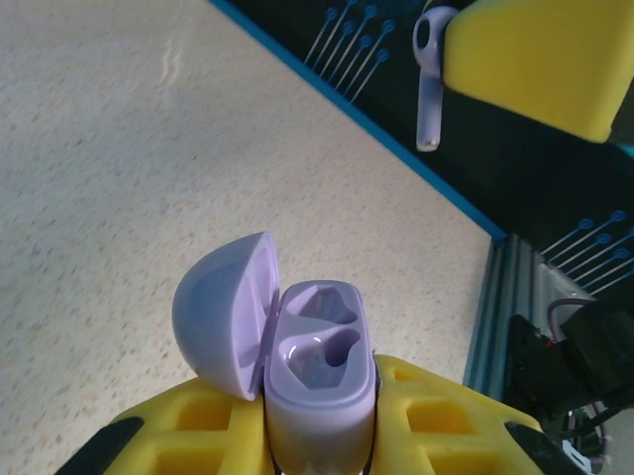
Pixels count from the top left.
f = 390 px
* **camera distance the lilac earbud at column 428, row 89 minus the open lilac charging case at column 319, row 371:** 0.023m.
* **true distance the lilac earbud at column 428, row 89 to the open lilac charging case at column 319, row 371:** 0.073m.
* **the spot at column 280, row 76/the spot at column 253, row 238 farther from lens:** The spot at column 280, row 76.
* **the spot at column 533, row 224 / the spot at column 590, row 292 distance:** 0.159m.
